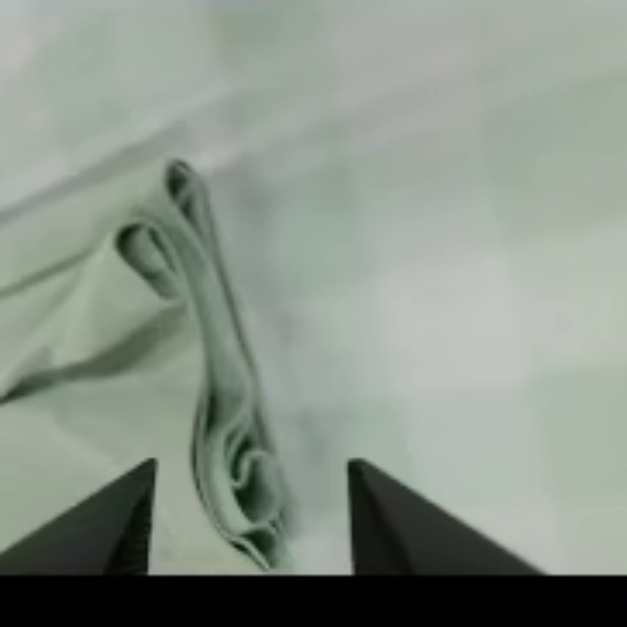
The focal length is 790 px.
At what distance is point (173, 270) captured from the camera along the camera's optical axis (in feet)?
0.967

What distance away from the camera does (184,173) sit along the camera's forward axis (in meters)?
0.293

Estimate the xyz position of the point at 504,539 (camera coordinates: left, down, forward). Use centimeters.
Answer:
(-6.4, 7.6, 27.1)

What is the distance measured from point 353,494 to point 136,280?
0.140 meters

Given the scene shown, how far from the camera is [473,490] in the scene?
272mm

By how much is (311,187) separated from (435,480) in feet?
0.362

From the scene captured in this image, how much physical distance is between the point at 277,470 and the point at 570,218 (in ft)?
0.476

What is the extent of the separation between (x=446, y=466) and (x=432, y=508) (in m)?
0.114

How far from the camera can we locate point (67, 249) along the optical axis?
0.327 m

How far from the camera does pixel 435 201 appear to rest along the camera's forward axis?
25.4 cm

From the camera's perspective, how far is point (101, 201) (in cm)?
31.7

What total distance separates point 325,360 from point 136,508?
0.434 ft

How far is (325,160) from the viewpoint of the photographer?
269 mm

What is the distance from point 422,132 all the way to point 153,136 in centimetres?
10.9

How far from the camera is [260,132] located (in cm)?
27.9

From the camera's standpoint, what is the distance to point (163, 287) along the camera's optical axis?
29.8 cm

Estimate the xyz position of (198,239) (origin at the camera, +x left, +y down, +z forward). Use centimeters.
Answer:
(4.3, -2.7, 29.0)

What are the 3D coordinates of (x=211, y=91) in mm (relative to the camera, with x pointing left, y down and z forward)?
(37, -80, 285)
